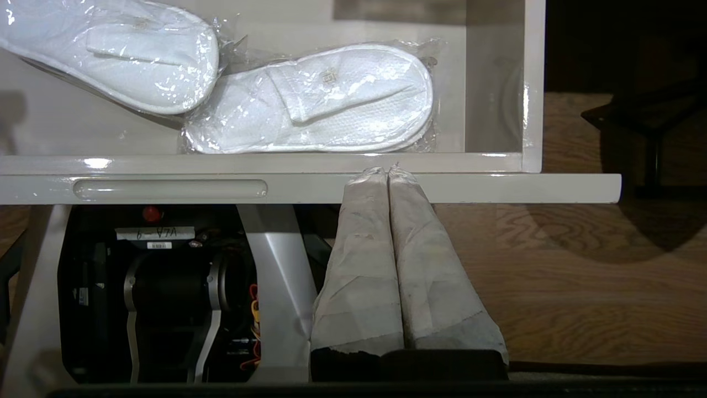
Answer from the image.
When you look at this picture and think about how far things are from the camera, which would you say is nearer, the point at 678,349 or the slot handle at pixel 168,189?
Of the point at 678,349 and the slot handle at pixel 168,189, the one in front from the camera's view is the slot handle at pixel 168,189.

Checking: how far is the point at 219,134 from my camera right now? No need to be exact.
The distance between the lens and the point at 219,134 is 37 centimeters.

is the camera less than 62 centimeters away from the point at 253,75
Yep.

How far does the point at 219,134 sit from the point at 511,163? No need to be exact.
The distance separating the point at 511,163 and the point at 219,134 is roughly 28 centimeters.

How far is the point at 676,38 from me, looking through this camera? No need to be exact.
The picture puts the point at 676,38 at a depth of 78 centimeters.

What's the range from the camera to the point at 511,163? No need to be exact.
The point at 511,163 lies at roughly 25 centimeters from the camera.

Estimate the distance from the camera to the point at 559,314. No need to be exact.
Seen from the camera, the point at 559,314 lies at a depth of 81 centimeters.

